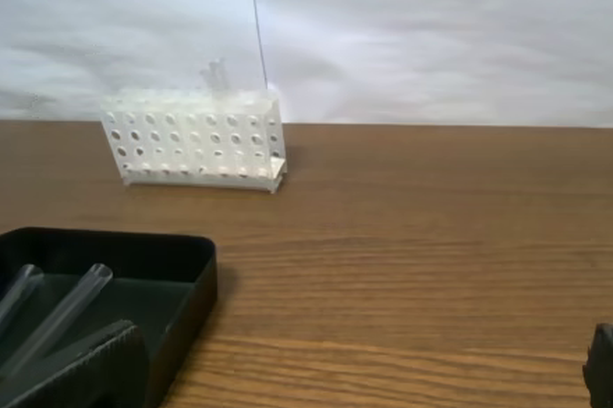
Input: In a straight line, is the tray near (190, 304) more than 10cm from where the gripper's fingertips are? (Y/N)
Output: Y
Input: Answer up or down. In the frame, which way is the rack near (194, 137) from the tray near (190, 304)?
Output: up
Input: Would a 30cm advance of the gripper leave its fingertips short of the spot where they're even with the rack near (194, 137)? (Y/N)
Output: Y
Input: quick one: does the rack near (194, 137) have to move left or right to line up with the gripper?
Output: right
